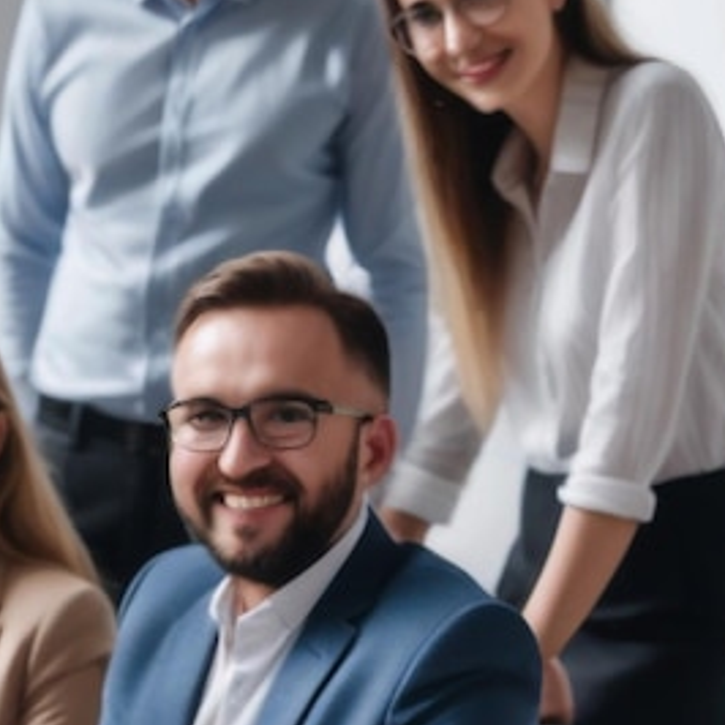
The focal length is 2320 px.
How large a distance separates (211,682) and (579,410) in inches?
32.3

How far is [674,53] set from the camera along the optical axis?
712 cm

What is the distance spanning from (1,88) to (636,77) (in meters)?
2.53

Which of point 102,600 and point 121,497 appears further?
point 121,497

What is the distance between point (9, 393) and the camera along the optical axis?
2.37 m

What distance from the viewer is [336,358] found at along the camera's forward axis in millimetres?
1844

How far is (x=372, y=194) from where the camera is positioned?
300 cm

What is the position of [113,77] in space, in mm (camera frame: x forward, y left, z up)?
(3017, 323, 367)

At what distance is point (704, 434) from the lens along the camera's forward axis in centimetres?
255

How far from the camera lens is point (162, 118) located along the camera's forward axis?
9.86 feet

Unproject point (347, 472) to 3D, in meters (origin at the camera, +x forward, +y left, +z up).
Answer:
(1.82, 0.01, -0.09)

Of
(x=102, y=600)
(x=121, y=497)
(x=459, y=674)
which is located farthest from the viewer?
(x=121, y=497)

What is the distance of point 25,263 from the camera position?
3178mm

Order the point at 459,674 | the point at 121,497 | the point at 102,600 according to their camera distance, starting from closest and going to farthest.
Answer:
the point at 459,674
the point at 102,600
the point at 121,497

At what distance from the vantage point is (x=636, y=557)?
255cm

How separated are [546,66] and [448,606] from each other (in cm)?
91

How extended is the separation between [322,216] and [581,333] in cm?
60

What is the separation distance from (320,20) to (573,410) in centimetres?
70

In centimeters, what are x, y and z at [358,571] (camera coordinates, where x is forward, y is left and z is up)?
(177, 0, -16)

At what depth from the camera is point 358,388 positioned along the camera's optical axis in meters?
1.86

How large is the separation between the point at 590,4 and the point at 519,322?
35 centimetres

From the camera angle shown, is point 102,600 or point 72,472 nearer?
point 102,600

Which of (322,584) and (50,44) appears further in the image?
(50,44)
